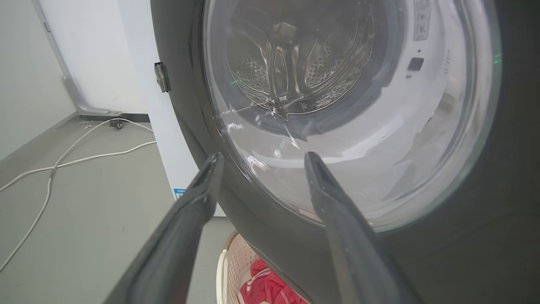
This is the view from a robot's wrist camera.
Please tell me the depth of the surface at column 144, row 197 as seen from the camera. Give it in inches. 27.6 inches
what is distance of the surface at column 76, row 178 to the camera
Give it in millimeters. 763 millimeters
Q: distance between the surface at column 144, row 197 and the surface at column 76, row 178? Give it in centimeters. 31.8 centimeters
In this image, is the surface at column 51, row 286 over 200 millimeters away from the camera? yes
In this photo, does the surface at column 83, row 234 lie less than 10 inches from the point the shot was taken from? no
